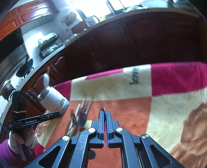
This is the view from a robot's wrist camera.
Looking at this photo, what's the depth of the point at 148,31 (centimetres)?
The point at 148,31 sits about 58.2 centimetres away.
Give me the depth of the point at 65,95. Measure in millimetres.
Estimated at 399 millimetres.
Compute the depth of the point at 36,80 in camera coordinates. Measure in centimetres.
The camera is 69.5 centimetres from the point at 36,80.
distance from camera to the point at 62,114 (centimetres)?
Roughly 32.2 centimetres from the viewpoint.
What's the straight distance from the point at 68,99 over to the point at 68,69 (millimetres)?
~842 millimetres
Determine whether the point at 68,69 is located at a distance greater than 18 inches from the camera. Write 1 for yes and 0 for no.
1
